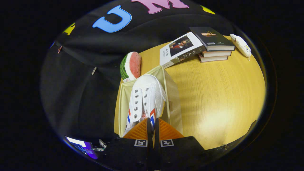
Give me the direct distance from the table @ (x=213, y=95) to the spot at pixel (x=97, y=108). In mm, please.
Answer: Somewhere around 1076 millimetres.
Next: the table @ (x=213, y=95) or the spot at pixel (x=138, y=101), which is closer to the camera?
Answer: The spot at pixel (x=138, y=101) is the nearer one.
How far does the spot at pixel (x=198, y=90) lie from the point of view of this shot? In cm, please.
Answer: 30.7 centimetres or so.
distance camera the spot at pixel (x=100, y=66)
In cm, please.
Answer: Roughly 78.7 centimetres.
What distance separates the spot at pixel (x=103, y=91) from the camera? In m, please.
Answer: Around 0.839 metres.
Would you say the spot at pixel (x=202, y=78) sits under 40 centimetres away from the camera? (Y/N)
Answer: Y
